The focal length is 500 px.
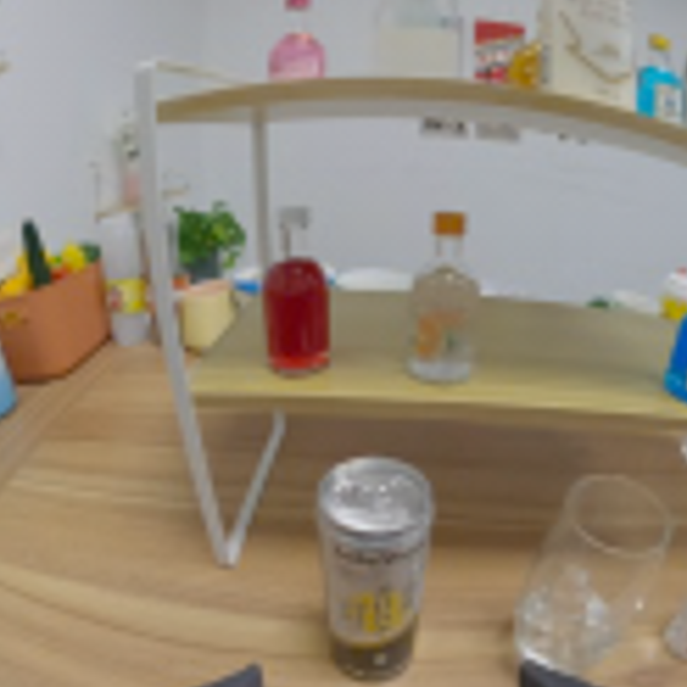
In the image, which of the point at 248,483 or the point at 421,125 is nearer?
the point at 248,483

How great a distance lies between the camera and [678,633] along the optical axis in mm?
235

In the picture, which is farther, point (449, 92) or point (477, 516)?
point (477, 516)

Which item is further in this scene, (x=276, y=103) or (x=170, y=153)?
(x=170, y=153)

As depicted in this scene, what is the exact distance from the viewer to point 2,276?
0.69 m

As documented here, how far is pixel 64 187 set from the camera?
1.12 m

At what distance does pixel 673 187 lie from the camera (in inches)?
68.03

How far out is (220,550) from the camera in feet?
1.10

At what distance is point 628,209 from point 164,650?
2213mm

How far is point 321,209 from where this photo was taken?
2.05 meters

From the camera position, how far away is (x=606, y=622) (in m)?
0.20

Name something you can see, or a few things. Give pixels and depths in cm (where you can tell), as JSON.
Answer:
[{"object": "silver soda-water can", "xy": [377, 566]}, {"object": "red bottle", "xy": [298, 315], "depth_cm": 27.8}, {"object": "clear glass", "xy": [594, 578]}, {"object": "wooden table", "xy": [92, 566], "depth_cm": 34.1}, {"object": "orange pot", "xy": [47, 321], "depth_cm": 62.8}, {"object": "potted plant", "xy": [203, 270]}]

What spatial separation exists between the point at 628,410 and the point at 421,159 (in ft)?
6.03

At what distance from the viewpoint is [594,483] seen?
230 mm

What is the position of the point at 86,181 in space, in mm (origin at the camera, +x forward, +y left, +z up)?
(1220, 740, 504)

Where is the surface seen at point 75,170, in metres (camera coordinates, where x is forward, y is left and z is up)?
(1.157, 0.748, 0.523)

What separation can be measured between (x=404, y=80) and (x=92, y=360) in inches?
27.46

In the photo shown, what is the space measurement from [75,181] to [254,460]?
1130 millimetres
